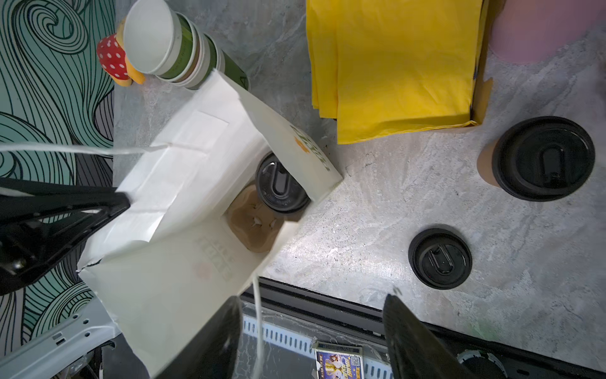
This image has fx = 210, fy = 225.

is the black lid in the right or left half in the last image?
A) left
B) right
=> B
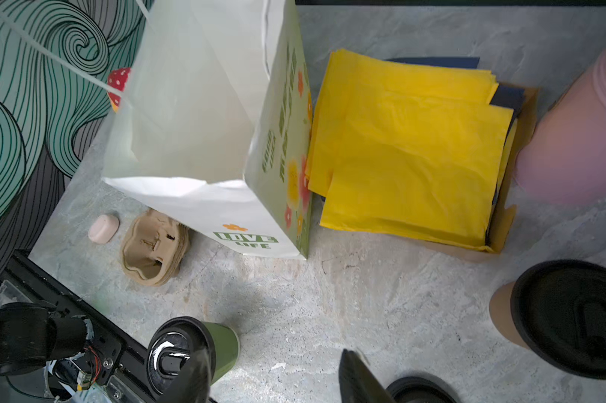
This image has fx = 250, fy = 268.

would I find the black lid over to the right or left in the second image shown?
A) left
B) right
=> B
